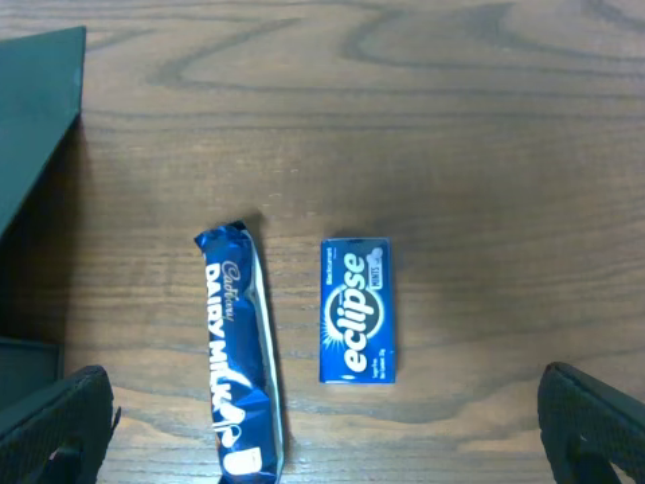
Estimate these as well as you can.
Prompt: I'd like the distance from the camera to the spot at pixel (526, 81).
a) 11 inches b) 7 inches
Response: a) 11 inches

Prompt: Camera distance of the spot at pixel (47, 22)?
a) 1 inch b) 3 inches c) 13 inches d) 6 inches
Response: c) 13 inches

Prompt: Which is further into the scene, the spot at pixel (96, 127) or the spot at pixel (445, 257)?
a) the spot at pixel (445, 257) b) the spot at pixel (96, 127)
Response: b) the spot at pixel (96, 127)

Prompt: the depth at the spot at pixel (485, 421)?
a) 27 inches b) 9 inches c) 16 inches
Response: b) 9 inches

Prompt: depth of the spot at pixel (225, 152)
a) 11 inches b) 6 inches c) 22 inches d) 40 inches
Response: a) 11 inches

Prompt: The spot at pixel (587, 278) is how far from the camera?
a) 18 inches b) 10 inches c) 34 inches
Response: b) 10 inches

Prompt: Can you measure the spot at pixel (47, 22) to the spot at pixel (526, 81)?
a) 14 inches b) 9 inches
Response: a) 14 inches

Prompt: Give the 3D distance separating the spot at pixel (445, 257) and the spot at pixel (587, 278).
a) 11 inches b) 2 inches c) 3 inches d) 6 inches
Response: c) 3 inches

